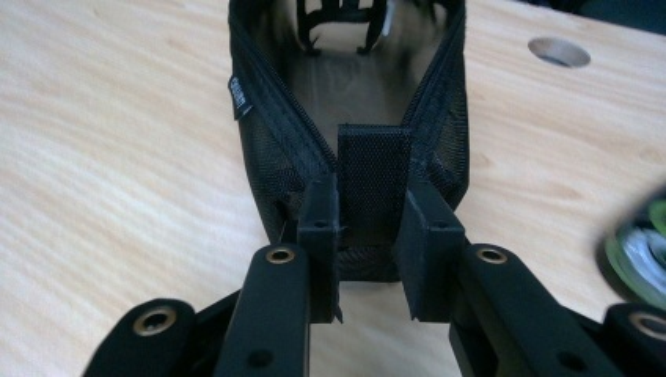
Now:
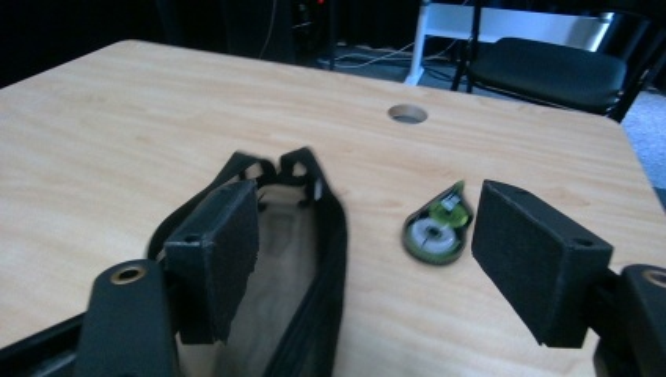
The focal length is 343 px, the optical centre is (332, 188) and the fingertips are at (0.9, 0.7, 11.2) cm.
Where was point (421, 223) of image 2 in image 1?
[649, 241]
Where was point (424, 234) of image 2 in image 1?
[657, 263]
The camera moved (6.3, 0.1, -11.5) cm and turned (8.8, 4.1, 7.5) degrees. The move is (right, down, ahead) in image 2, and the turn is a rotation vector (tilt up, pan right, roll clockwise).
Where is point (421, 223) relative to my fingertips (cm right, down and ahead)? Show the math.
Same point in image 1: (649, 241)
Lens distortion: small
Corrected for the turn = (649, 241) rotated by (-8.8, -4.1, -7.5) degrees = (621, 252)
Parallax in x = 621 - 421 = 200 px
Pixels from centre = 621 - 332 = 289 px
Depth = (focal length * move right - pixels from centre * move ahead) / parallax = (343 * 6.3 - 289 * (-11.5)) / 200 = (2160.9 - (-3323.5)) / 200 = 5484.4 / 200 = 27.4 cm
Right of the camera = (x - centre x) * depth / focal length = (421 - 332) * 27.4 / 343 = 7.1 cm
Down from the camera = (y - centre y) * depth / focal length = (223 - 188) * 27.4 / 343 = 2.8 cm
From the fingertips = (right, down, depth) - fingertips = (7.1, 2.8, 27.4) - (0.9, 0.7, 11.2) = (6.2, 2.1, 16.2) cm
Is that point where the fingertips would close? no
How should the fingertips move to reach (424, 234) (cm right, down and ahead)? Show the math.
Same point in image 1: (657, 263)
Lens distortion: small
Corrected for the turn = (657, 263) rotated by (-8.8, -4.1, -7.5) degrees = (634, 272)
Parallax in x = 634 - 424 = 210 px
Pixels from centre = 634 - 332 = 302 px
Depth = (focal length * move right - pixels from centre * move ahead) / parallax = (343 * 6.3 - 302 * (-11.5)) / 210 = (2160.9 - (-3473)) / 210 = 5633.9 / 210 = 26.8 cm
Right of the camera: about 7.3 cm
Down from the camera: about 3.7 cm
From the fingertips = (right, down, depth) - fingertips = (7.3, 3.7, 26.8) - (0.9, 0.7, 11.2) = (6.4, 3.0, 15.6) cm
Is that point where the fingertips would close? no
